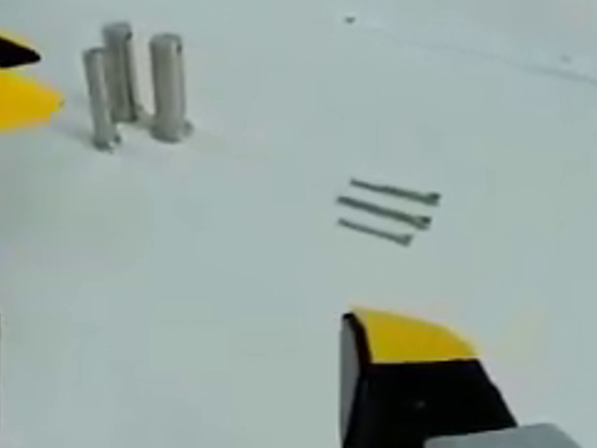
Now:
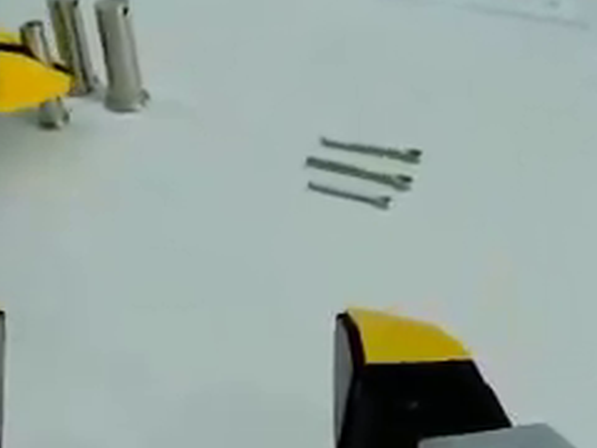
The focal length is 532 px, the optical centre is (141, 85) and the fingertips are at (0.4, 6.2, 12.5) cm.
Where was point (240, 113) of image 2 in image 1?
[274, 149]
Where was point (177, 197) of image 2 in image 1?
[217, 226]
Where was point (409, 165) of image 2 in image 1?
[429, 207]
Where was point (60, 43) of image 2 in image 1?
[114, 72]
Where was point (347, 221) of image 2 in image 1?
[369, 255]
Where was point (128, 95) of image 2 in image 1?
[172, 126]
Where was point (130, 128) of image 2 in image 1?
[171, 157]
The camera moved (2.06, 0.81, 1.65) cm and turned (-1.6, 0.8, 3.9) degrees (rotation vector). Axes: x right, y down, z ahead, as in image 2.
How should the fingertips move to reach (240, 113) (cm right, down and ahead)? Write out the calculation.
Match in image 1: (274, 149)
Lens distortion: too large to triangulate
Estimated depth ~ 29.4 cm
Right of the camera = (x - centre x) * depth / focal length = (240 - 141) * 29.4 / 532 = 5.5 cm
Down from the camera = (y - centre y) * depth / focal length = (113 - 85) * 29.4 / 532 = 1.5 cm
Offset = (right, down, depth) - fingertips = (5.5, 1.5, 29.4) - (0.4, 6.2, 12.5) = (5.1, -4.7, 16.9) cm
Between the fingers? no
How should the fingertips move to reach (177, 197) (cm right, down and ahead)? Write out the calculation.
Match in image 1: (217, 226)
Lens distortion: small
Corrected for the turn = (217, 226) rotated by (1.6, -0.8, -3.9) degrees = (218, 205)
Parallax in x = 218 - 177 = 41 px
Pixels from centre = 218 - 141 = 77 px
Depth = (focal length * move right - pixels from centre * move ahead) / parallax = (532 * 2.06 - 77 * 1.65) / 41 = (1095.92 - 127.05) / 41 = 968.87 / 41 = 23.6 cm
Right of the camera = (x - centre x) * depth / focal length = (177 - 141) * 23.6 / 532 = 1.6 cm
Down from the camera = (y - centre y) * depth / focal length = (197 - 85) * 23.6 / 532 = 5.0 cm
Offset = (right, down, depth) - fingertips = (1.6, 5.0, 23.6) - (0.4, 6.2, 12.5) = (1.2, -1.2, 11.1) cm
Between the fingers? no
